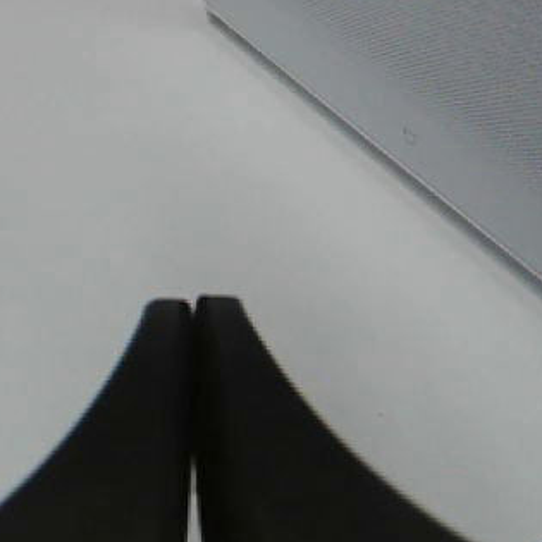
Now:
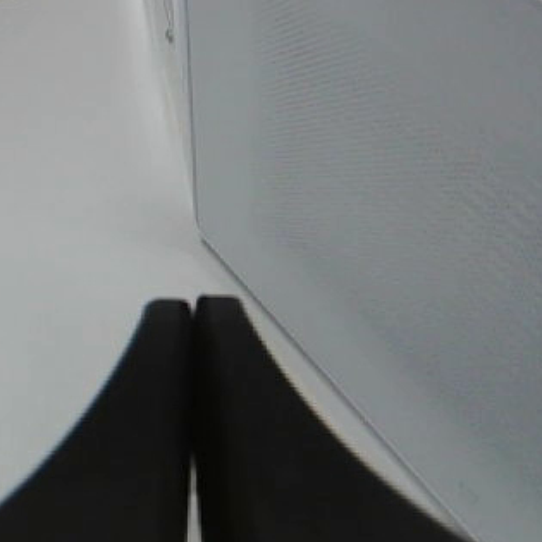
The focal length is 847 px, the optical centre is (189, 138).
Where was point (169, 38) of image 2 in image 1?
out of view
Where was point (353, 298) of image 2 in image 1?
[320, 0]
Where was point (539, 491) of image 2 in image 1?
[451, 98]
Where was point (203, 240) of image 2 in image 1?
[209, 18]
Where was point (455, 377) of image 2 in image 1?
[390, 28]
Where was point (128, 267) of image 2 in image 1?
[148, 38]
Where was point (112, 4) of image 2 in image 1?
out of view
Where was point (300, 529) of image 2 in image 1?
on the gripper
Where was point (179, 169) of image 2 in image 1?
out of view
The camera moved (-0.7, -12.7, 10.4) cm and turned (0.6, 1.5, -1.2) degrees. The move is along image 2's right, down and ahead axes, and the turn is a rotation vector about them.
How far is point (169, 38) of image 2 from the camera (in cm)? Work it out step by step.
Same point in image 1: out of view, so can't triangulate
Estimated depth ~ 55.0 cm
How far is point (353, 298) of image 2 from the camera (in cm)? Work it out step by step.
Same point in image 1: (320, 0)
Lens distortion: small
Corrected for the turn = (320, 0) rotated by (-0.6, -1.5, 1.2) degrees = (300, 12)
Shift in y = 12 - 298 = -286 px
Pixels from centre = 12 - 138 = -126 px
Depth = (focal length * move down - pixels from centre * move ahead) / shift = (847 * (-12.7) - (-126) * 10.4) / (-286) = (-10756.9 - (-1310.4)) / (-286) = -9446.5 / (-286) = 33.0 cm
